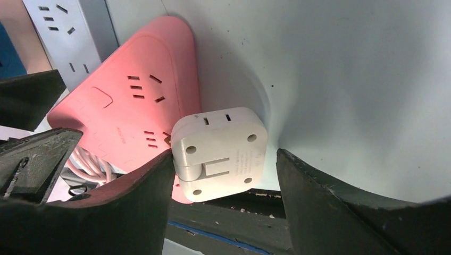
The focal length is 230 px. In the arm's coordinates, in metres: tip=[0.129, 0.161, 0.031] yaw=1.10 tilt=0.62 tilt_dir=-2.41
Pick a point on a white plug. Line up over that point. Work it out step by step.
White plug: pixel (219, 137)
Going straight down, the gripper lands at: (226, 154)
Offset right in the picture ≈ 0.004 m
Offset up in the picture ≈ 0.026 m
Picture right, in the arm's axes = (cos(yaw), sin(yaw)) = (cos(1.10), sin(1.10)) = (0.454, 0.891)
Picture up, in the arm's axes = (-sin(yaw), cos(yaw)) = (-0.891, 0.454)
Move = offset right × picture right + offset up × picture up = 0.004 × (0.454, 0.891) + 0.026 × (-0.891, 0.454) = (-0.021, 0.015) m
Goal = tip + move = (0.129, 0.161) + (-0.021, 0.015) = (0.108, 0.176) m
Distance to move = √((-0.021)² + 0.015²) = 0.026 m
Lined up before moving (within 0.02 m)? 0.026 ≥ 0.02, so no
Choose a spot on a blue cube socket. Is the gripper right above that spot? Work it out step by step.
Blue cube socket: pixel (11, 66)
Going straight down, the gripper lands at: (226, 154)
Offset right in the picture ≈ -0.253 m
Offset up in the picture ≈ 0.009 m
Picture right, in the arm's axes = (cos(yaw), sin(yaw)) = (cos(1.10), sin(1.10)) = (0.454, 0.891)
Picture up, in the arm's axes = (-sin(yaw), cos(yaw)) = (-0.891, 0.454)
Move = offset right × picture right + offset up × picture up = -0.253 × (0.454, 0.891) + 0.009 × (-0.891, 0.454) = (-0.123, -0.221) m
Goal = tip + move = (0.129, 0.161) + (-0.123, -0.221) = (0.006, -0.060) m
Distance to move = √((-0.123)² + (-0.221)²) = 0.253 m
Lined up (within 0.02 m)? 0.253 ≥ 0.02, so no
